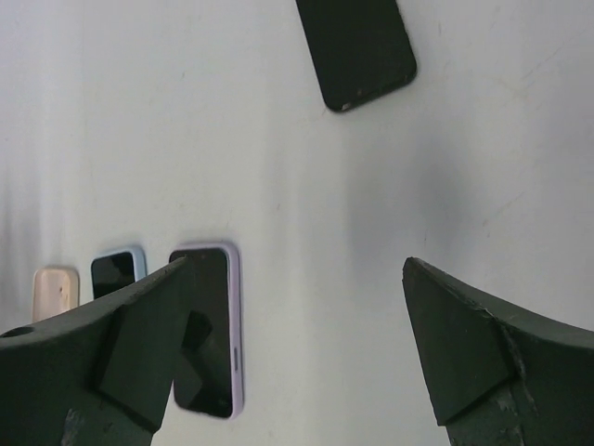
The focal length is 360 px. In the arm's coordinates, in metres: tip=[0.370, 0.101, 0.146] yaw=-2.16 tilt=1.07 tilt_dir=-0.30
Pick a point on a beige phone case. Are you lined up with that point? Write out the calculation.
Beige phone case: at (54, 283)
Going straight down, the gripper lands at: (380, 265)
Offset right in the image ≈ -0.402 m
Offset up in the image ≈ -0.022 m
Image right, in the arm's axes = (cos(yaw), sin(yaw)) = (cos(-2.16), sin(-2.16)) = (-0.556, -0.831)
Image up, in the arm's axes = (-sin(yaw), cos(yaw)) = (0.831, -0.556)
Move = offset right × image right + offset up × image up = -0.402 × (-0.556, -0.831) + (-0.022) × (0.831, -0.556) = (0.205, 0.346) m
Goal = tip + move = (0.370, 0.101) + (0.205, 0.346) = (0.575, 0.447) m
Distance to move = √(0.205² + 0.346²) = 0.402 m
Lined up (within 0.02 m)? 0.402 ≥ 0.02, so no
